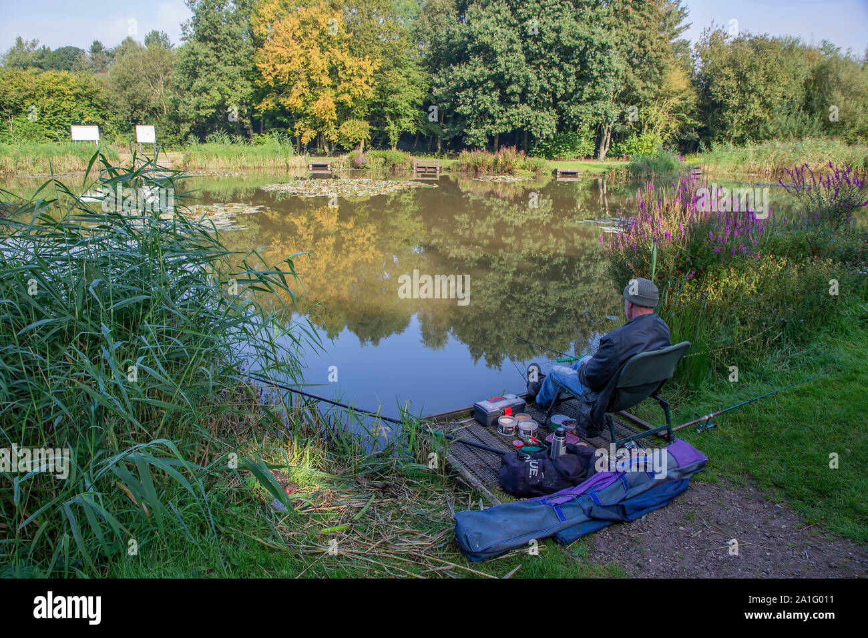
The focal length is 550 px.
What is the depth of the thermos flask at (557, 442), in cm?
334.0
